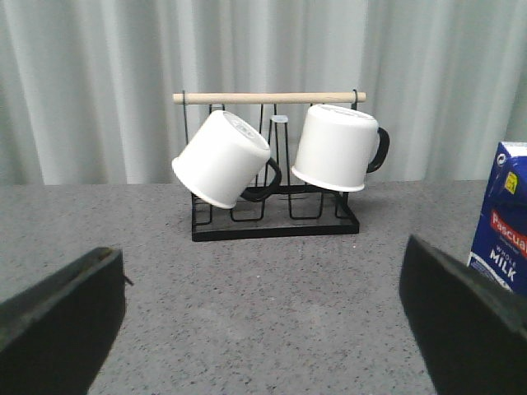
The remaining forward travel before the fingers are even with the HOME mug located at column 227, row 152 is 33.6 centimetres.
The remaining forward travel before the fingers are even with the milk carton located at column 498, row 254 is 16.1 centimetres.
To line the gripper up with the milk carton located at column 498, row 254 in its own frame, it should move 17.4 centimetres to the right and 8.3 centimetres down.
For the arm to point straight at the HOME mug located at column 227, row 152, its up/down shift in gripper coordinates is 5.6 centimetres down.
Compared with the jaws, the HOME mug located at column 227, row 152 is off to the left.
